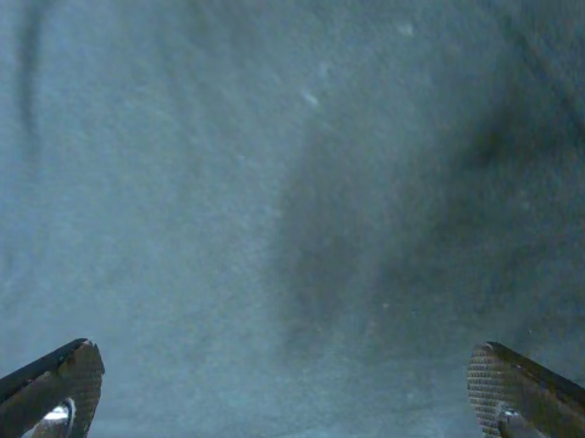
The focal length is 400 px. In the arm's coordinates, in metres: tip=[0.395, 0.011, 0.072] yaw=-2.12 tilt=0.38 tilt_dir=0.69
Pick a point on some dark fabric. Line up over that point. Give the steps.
Dark fabric: pixel (289, 194)
Going straight down, the gripper lands at: (352, 246)
Gap right in the picture ≈ -0.029 m
Gap up in the picture ≈ 0.020 m
Picture right, in the arm's axes = (cos(yaw), sin(yaw)) = (cos(-2.12), sin(-2.12)) = (-0.522, -0.853)
Picture up, in the arm's axes = (-sin(yaw), cos(yaw)) = (0.853, -0.522)
Move = gap right * picture right + gap up * picture up = -0.029 * (-0.522, -0.853) + 0.020 * (0.853, -0.522) = (0.032, 0.014) m
Goal = tip + move = (0.395, 0.011) + (0.032, 0.014) = (0.427, 0.025) m
Distance to move = sqrt(0.032^2 + 0.014^2) = 0.035 m
Already lined up (within 0.02 m)? 0.035 >= 0.02, so no
